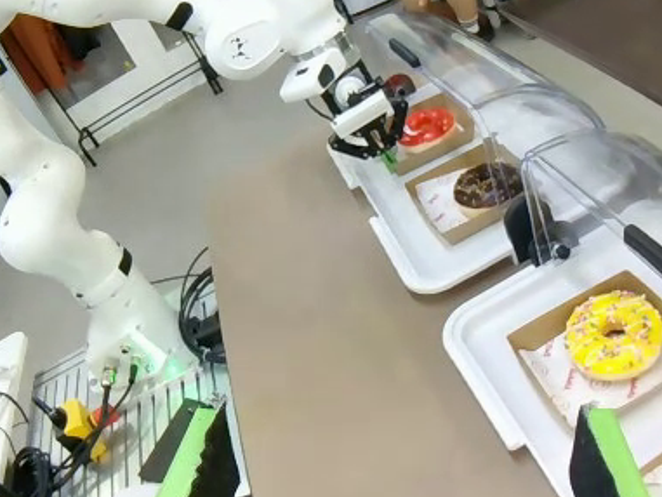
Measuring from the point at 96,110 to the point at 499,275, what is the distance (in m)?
3.940

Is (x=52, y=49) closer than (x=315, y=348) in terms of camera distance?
No

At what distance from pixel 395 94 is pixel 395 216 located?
16.5 centimetres

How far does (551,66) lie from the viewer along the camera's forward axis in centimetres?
265.9

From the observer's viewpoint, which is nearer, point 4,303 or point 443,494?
point 443,494

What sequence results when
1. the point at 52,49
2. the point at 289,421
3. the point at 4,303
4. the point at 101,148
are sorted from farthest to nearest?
the point at 101,148 → the point at 52,49 → the point at 4,303 → the point at 289,421

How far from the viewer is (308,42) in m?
0.769

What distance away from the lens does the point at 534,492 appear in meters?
0.494

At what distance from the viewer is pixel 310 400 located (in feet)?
2.250

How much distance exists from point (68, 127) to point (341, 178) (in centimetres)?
359.6

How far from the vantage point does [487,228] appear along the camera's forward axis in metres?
0.739

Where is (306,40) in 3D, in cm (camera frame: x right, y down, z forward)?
(-3.3, -26.1, 76.7)

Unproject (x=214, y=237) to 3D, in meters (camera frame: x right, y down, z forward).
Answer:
(-0.191, -0.018, 1.024)

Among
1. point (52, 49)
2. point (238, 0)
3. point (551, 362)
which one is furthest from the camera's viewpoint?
point (52, 49)

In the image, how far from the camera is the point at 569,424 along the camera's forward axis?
51.2 centimetres

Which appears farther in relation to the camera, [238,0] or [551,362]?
[238,0]

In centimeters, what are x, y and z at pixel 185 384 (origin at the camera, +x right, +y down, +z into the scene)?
(-24.1, 22.3, 100.6)

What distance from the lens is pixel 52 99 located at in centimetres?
390.2

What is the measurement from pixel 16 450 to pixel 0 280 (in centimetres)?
271.2

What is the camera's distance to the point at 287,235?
934 mm

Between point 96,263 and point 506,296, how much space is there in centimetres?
63.2

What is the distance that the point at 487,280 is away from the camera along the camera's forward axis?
69.6cm

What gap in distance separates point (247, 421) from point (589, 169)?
457mm
